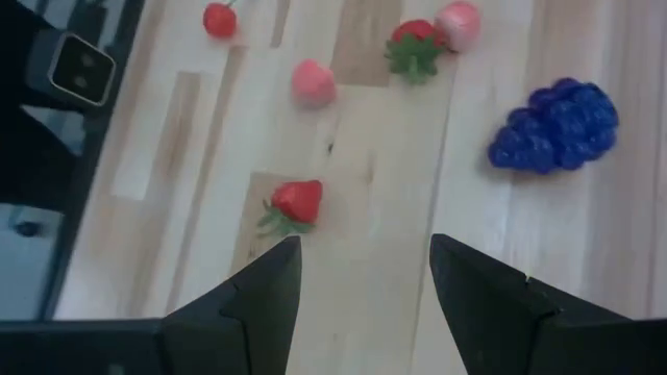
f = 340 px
Along the tool's pointing axis, how far past the tip is the red cherry at 225,16? (in m) Answer in JSON.
=> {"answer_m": 0.198}
Tell me the sideways distance I'd have to cover to line up with the red strawberry at 293,208. (in m) Answer in JSON. Use signs: + is left.
=> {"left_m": 0.036}
vertical offset of the red cherry at 225,16 from the tool axis in the gripper's frame? (in m) Answer in JSON. Use signs: + is up.
=> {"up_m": 0.090}
if the hand moves 0.2 metres straight ahead, does it still fall short of the red strawberry at 293,208
Answer in JSON.
=> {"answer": false}
left shift needed to align gripper with the red cherry at 225,16? Answer in JSON.
=> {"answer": true}
